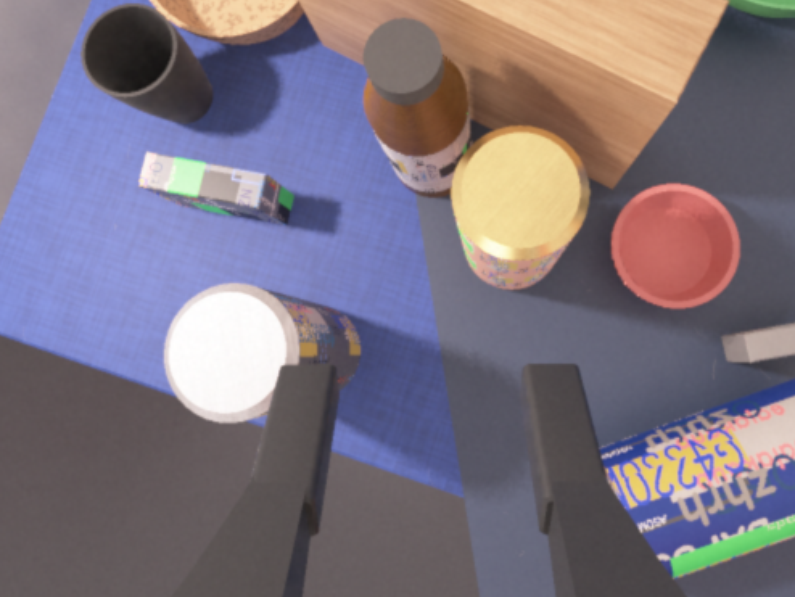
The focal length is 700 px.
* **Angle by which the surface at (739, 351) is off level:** 89°
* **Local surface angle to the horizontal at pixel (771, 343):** 0°
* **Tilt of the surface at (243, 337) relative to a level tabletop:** 0°
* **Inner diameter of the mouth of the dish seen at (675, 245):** 0.059 meters
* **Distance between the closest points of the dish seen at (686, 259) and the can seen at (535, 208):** 0.026 meters
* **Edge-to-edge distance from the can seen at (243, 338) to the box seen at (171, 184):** 0.048 meters
